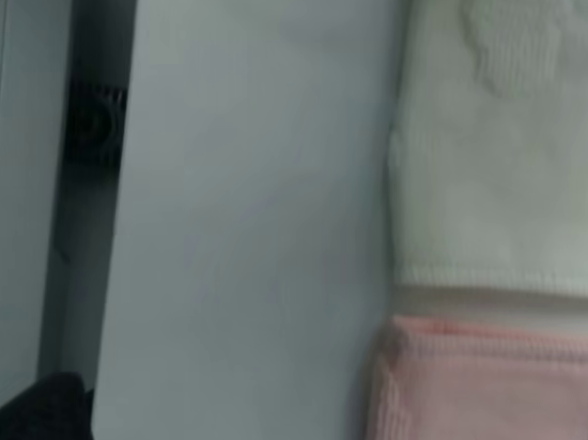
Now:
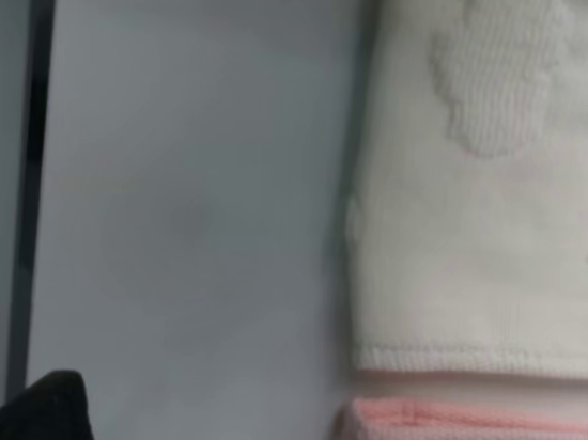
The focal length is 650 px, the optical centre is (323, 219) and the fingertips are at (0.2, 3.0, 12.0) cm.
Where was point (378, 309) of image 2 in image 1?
[417, 231]
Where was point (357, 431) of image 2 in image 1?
[399, 338]
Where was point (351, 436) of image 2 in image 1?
[393, 344]
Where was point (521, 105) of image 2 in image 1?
[536, 53]
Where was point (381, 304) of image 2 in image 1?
[419, 227]
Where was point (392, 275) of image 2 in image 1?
[428, 201]
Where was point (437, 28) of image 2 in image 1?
out of view
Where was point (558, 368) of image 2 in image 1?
[570, 287]
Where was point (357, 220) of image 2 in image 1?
[399, 151]
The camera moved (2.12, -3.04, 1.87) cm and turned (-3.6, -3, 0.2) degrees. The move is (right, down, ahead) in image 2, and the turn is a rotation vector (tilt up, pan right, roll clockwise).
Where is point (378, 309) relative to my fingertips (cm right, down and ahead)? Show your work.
Same point in image 1: (417, 231)
Lens distortion: small
With the camera's turn undone = (417, 231) rotated by (3.6, 3, -0.2) degrees = (452, 190)
Shift in y = 190 - 309 = -119 px
Pixels from centre = 190 - 219 = -29 px
Depth = (focal length * move down - pixels from centre * move ahead) / shift = (650 * (-3.04) - (-29) * 1.87) / (-119) = (-1976 - (-54.23)) / (-119) = -1921.77 / (-119) = 16.1 cm
Right of the camera = (x - centre x) * depth / focal length = (378 - 323) * 16.1 / 650 = 1.4 cm
Down from the camera = (y - centre y) * depth / focal length = (309 - 219) * 16.1 / 650 = 2.2 cm
Offset = (right, down, depth) - fingertips = (1.4, 2.2, 16.1) - (0.2, 3.0, 12.0) = (1.2, -0.8, 4.1) cm
Would closing now pinch that exact spot? no
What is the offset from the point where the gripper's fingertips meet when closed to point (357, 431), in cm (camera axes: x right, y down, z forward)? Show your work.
Same point in image 1: (399, 338)
Lens distortion: small
With the camera's turn undone = (399, 338) rotated by (3.6, 3, -0.2) degrees = (433, 297)
Shift in y = 297 - 431 = -134 px
Pixels from centre = 297 - 219 = 78 px
Depth = (focal length * move down - pixels from centre * move ahead) / shift = (650 * (-3.04) - 78 * 1.87) / (-134) = (-1976 - 145.86) / (-134) = -2121.86 / (-134) = 15.8 cm
Right of the camera = (x - centre x) * depth / focal length = (357 - 323) * 15.8 / 650 = 0.8 cm
Down from the camera = (y - centre y) * depth / focal length = (431 - 219) * 15.8 / 650 = 5.2 cm
Offset = (right, down, depth) - fingertips = (0.8, 5.2, 15.8) - (0.2, 3.0, 12.0) = (0.6, 2.2, 3.8) cm
Would closing now pinch that exact spot? no
